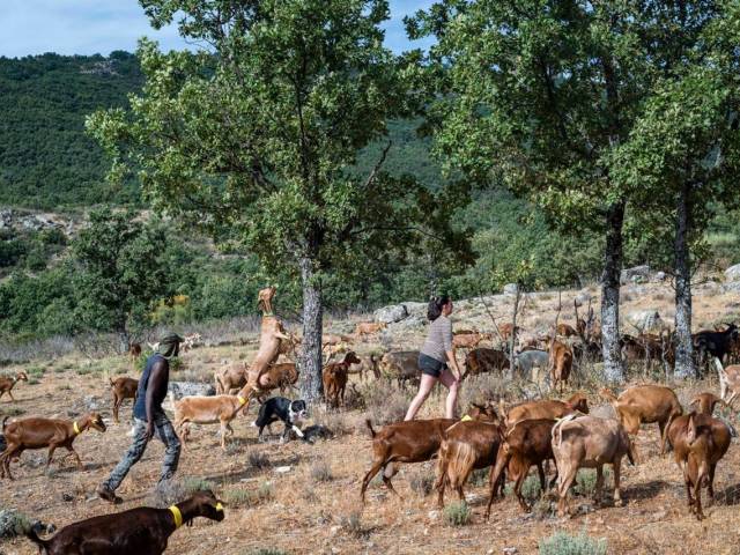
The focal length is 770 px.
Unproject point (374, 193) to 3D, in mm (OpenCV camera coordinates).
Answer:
(86, -1776, 16359)

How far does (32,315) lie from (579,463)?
55.8m

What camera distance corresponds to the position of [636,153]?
14.3 m

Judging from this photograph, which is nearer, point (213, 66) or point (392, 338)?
point (213, 66)

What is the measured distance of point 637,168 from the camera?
1414 centimetres

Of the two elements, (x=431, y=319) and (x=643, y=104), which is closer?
(x=431, y=319)

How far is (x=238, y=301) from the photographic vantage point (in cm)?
5617

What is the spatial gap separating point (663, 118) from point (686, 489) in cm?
839

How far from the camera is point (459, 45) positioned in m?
16.0

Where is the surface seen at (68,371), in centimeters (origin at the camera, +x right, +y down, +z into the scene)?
(-1135, 355, 2923)

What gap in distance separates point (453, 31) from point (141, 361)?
49.5 feet

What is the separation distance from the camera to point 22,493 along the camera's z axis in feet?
35.8

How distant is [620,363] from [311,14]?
9227mm

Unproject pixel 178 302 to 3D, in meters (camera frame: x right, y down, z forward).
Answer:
(-14.93, 1.94, 60.44)

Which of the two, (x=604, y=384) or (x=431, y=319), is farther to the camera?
(x=604, y=384)

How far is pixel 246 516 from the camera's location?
8859mm

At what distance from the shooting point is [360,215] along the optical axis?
16144 mm

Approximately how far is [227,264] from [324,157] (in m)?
61.6

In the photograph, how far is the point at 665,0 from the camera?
632 inches

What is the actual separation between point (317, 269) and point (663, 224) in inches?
306

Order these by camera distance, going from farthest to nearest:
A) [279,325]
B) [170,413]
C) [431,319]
[170,413] → [279,325] → [431,319]

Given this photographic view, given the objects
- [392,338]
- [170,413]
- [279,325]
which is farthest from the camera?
[392,338]

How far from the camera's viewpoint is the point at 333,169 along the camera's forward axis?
15446 millimetres
